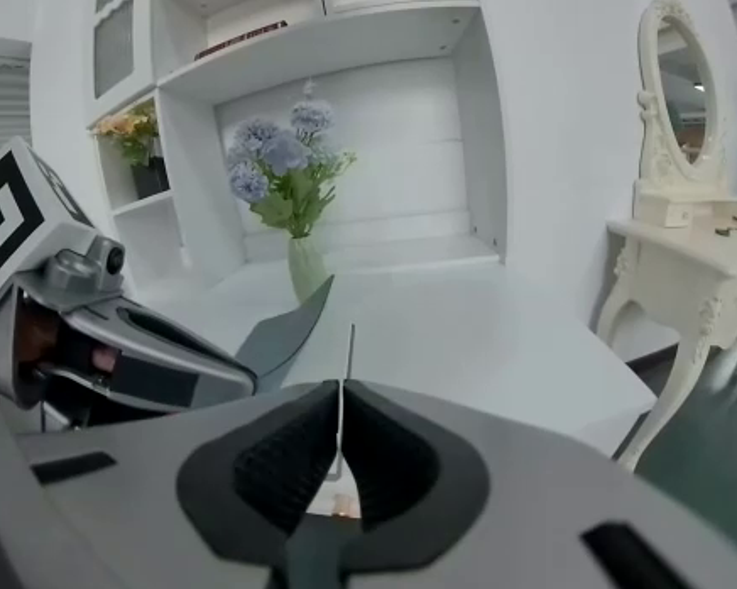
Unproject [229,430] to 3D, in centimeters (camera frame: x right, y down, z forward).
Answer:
(-3.8, 4.0, 6.3)

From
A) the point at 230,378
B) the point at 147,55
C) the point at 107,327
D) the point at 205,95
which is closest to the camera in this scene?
the point at 107,327

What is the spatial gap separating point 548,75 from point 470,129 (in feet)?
1.148

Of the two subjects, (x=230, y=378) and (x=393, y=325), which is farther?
(x=393, y=325)

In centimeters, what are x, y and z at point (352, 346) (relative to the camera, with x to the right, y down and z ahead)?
(-2.0, 6.7, 33.3)

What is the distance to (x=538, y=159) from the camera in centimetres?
60.9

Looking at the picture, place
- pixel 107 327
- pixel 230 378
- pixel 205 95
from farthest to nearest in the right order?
pixel 205 95 → pixel 230 378 → pixel 107 327

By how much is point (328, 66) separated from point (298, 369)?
70.0cm

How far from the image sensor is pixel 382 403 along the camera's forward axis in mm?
90

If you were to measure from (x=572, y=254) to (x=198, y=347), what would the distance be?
3.267 feet

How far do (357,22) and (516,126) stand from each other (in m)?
0.368

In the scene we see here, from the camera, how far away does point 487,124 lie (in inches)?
17.45

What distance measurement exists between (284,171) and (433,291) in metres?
0.306

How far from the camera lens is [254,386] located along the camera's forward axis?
14.2cm

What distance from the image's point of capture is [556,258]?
29.39 inches

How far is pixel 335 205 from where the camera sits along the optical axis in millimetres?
699

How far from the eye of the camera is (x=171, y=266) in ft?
2.429

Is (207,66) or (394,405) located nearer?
(394,405)

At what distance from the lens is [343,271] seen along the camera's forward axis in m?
0.558

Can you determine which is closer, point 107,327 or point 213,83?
point 107,327

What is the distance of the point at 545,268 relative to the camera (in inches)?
30.09

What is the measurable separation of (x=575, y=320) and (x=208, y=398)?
41.5 centimetres

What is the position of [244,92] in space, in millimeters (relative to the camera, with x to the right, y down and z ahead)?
(-342, -564, 536)
